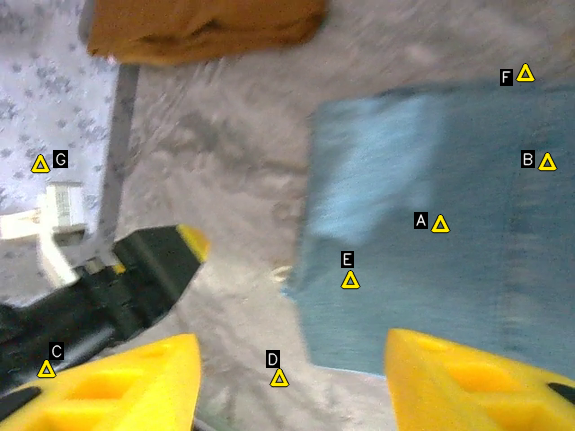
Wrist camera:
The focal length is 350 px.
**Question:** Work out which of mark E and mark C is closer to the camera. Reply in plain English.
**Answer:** Mark C, it seems.

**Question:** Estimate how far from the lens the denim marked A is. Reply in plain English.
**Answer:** I'd estimate 27.1 centimetres.

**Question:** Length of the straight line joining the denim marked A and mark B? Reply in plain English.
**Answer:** Roughly 8.4 centimetres.

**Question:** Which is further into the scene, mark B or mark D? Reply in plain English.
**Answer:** Mark D is deeper.

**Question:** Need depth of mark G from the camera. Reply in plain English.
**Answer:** About 51.2 centimetres from the camera.

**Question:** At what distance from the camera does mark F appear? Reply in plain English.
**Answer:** It's roughly 28.6 centimetres from the lens.

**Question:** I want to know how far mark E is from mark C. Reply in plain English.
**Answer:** Roughly 22.0 centimetres in a straight line.

